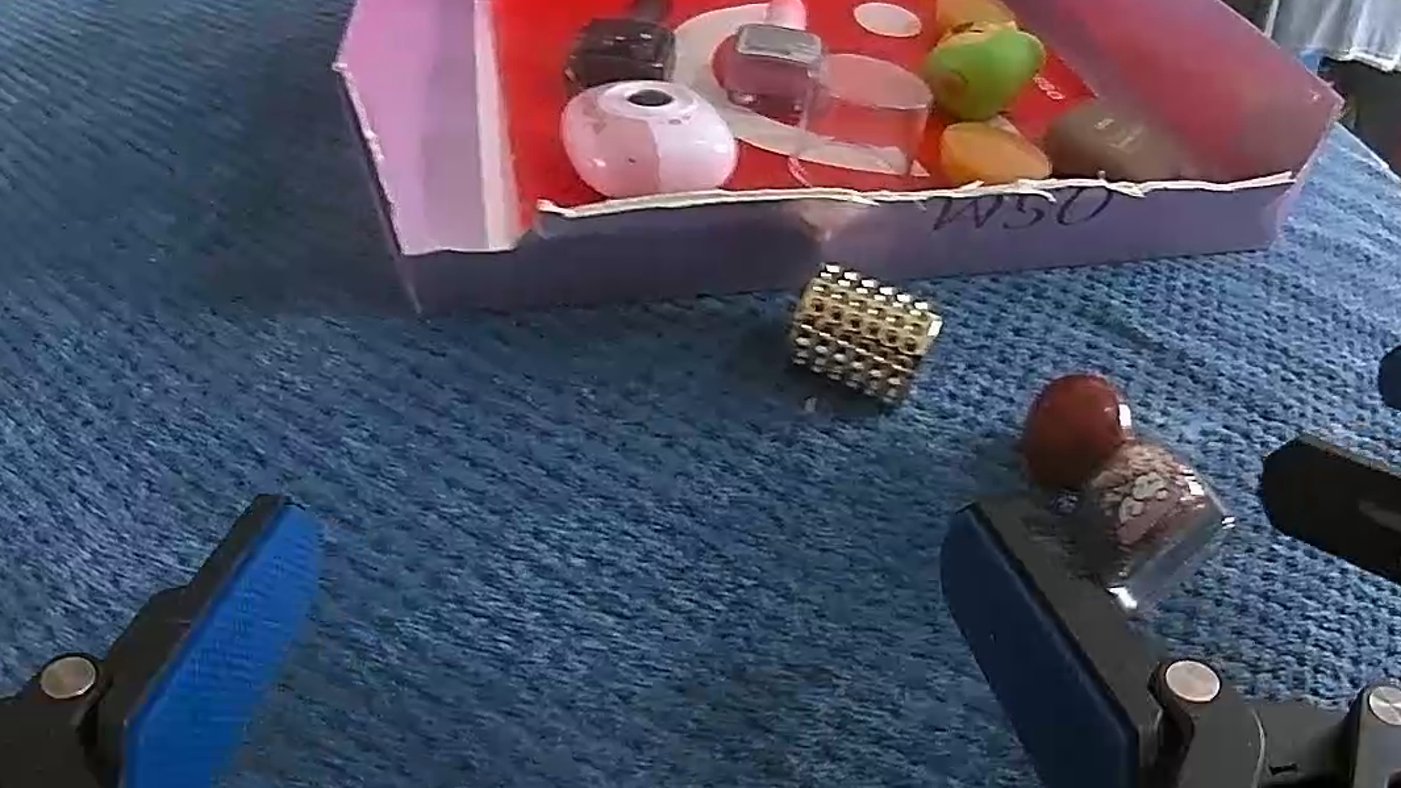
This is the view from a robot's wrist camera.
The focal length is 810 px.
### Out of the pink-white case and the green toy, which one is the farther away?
the green toy

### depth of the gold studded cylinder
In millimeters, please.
170 mm

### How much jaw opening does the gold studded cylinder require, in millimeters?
31 mm

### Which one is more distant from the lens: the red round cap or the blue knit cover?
the blue knit cover

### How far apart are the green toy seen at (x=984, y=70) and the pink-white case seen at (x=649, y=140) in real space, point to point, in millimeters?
140 mm

